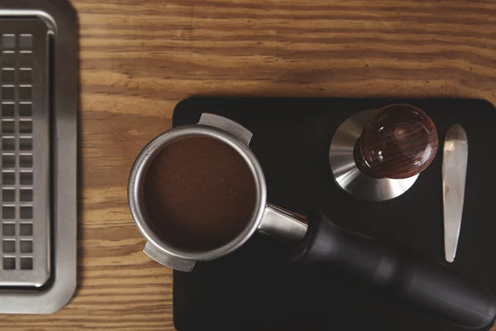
A gripper closing on the coffee tamper needs an opening of about 6.1 cm.
From the image, the width of the dark brown wooden knob is estimated at 3.8 cm.
The real-world width of the ground coffee is close to 5.7 cm.
The tamper stainless base is approximately 5.1 cm in width.
A grasp on the stainless steel rim located at column 142, row 170 requires a jaw opening of about 7.0 cm.
In this image, the depth of the coffee tamper is roughly 35.2 cm.
